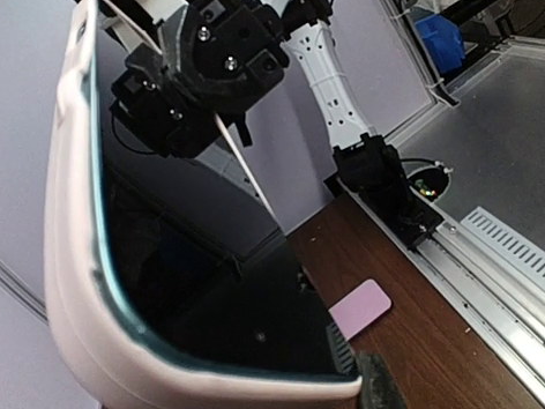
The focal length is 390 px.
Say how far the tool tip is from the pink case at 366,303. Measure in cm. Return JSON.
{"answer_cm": 44.6}
